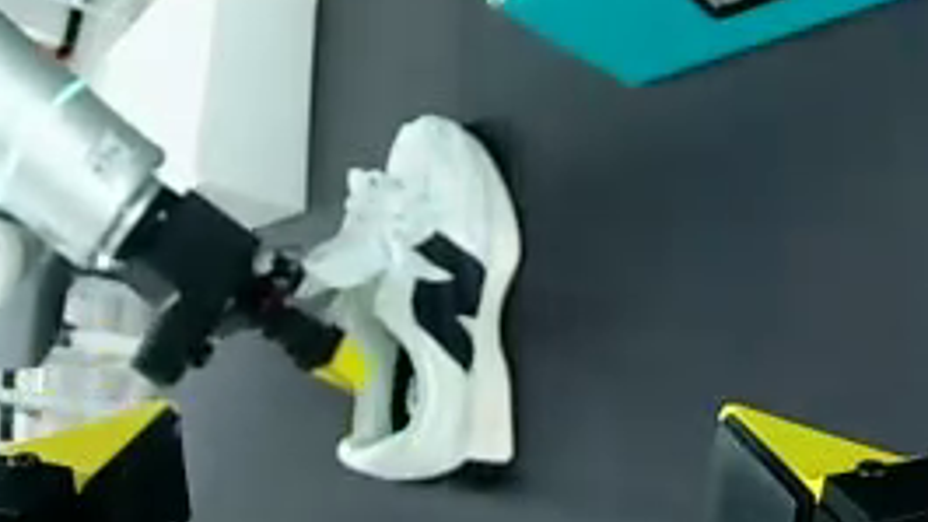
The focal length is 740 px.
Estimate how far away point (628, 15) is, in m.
0.433
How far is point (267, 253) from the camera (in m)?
0.457
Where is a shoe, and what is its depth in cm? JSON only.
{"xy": [421, 261], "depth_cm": 52.5}
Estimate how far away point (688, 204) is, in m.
0.476
